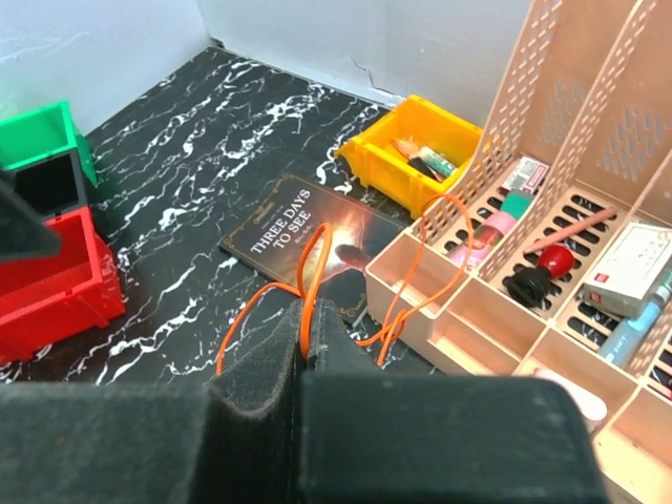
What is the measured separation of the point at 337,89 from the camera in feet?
2.510

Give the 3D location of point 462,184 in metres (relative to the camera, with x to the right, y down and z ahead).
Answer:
(0.143, -0.077, 0.516)

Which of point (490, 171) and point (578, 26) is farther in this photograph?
point (490, 171)

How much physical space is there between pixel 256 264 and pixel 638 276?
417 mm

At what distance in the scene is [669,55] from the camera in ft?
1.399

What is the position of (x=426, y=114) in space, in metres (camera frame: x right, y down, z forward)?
(0.122, -0.184, 0.613)

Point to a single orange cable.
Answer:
(310, 268)

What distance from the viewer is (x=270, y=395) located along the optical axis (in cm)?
7.1

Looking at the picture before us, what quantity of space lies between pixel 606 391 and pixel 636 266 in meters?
0.158

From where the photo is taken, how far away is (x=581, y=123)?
0.433m

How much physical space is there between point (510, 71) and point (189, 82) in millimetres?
579

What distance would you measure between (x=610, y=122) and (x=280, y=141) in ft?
1.435

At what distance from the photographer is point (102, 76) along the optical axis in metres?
0.770

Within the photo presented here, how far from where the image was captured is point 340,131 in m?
0.703

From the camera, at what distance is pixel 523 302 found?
1.614 ft

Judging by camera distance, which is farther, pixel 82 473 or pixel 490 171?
pixel 490 171

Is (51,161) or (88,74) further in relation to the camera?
(88,74)

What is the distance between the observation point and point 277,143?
69.8 cm
